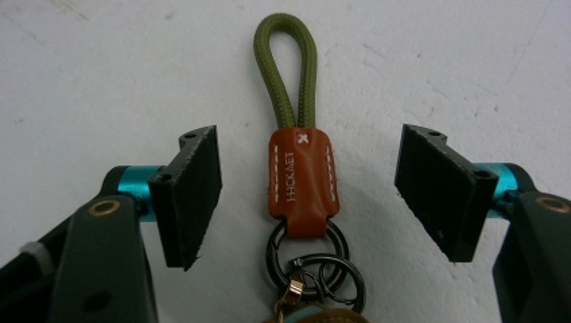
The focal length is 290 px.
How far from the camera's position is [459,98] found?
128 millimetres

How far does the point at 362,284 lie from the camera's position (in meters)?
0.093

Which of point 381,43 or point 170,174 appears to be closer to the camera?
point 170,174

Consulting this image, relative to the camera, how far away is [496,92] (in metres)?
0.130

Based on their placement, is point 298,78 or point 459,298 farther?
point 298,78

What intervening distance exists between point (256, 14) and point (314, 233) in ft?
0.366

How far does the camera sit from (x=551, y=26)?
148 millimetres

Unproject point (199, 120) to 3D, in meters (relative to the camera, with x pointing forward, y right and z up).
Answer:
(0.119, -0.035, 0.017)

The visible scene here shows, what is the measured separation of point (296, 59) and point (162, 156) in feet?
0.238

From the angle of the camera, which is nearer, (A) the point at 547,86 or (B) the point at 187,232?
(B) the point at 187,232

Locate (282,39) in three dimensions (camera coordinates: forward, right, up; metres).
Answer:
(0.139, -0.001, 0.058)

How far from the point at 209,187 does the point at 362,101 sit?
0.076 metres

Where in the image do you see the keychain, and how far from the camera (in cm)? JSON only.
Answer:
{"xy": [296, 167], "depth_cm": 10.2}

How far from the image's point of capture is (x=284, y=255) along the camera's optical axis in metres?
0.100

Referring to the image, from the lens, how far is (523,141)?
0.391 feet

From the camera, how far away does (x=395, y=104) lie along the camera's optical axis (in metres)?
0.126

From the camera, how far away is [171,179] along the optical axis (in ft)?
0.216

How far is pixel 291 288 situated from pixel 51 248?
61 mm
